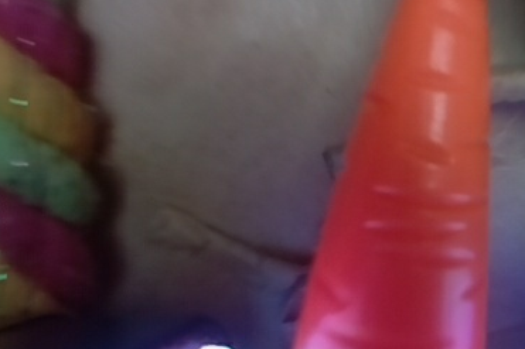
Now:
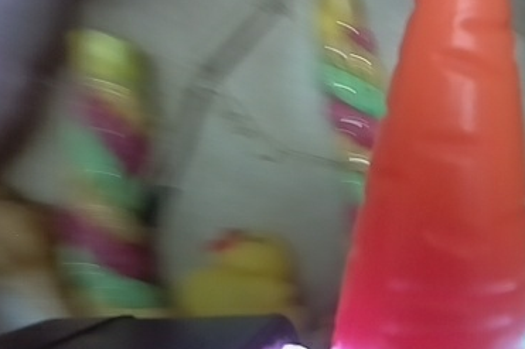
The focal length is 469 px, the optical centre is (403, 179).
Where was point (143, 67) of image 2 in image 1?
out of view
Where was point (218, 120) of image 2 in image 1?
out of view
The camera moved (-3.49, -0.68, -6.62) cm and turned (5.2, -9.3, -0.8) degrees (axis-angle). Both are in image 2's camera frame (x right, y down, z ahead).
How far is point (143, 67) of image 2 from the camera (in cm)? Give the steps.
In image 1: out of view, so can't triangulate
Estimated depth ≈ 13.0 cm
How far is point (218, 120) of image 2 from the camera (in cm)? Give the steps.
In image 1: out of view, so can't triangulate
Estimated depth ≈ 13.6 cm
